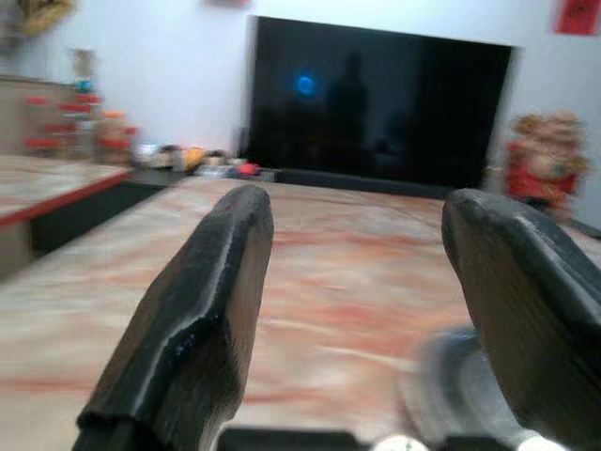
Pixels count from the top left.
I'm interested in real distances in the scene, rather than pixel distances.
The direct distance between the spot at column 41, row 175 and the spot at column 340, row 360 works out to 36in.
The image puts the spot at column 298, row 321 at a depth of 14in.
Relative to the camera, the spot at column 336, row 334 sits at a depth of 14in.
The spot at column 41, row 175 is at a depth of 36in.
